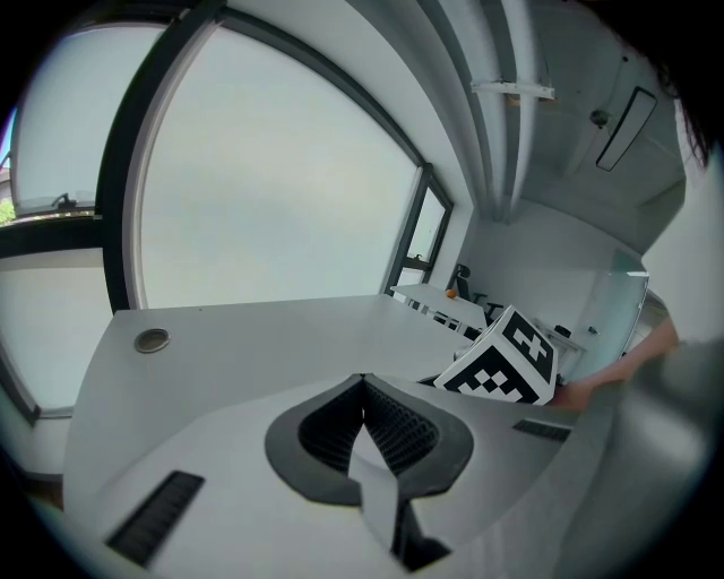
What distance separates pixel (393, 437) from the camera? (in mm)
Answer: 73 mm.
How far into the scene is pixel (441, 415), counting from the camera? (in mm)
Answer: 58 mm.
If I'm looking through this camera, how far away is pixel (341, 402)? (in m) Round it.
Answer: 0.08 m.
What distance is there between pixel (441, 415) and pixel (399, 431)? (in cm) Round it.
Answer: 3 cm.
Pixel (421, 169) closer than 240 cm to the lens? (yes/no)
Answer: Yes.
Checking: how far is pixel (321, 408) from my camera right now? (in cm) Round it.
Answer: 7 cm.
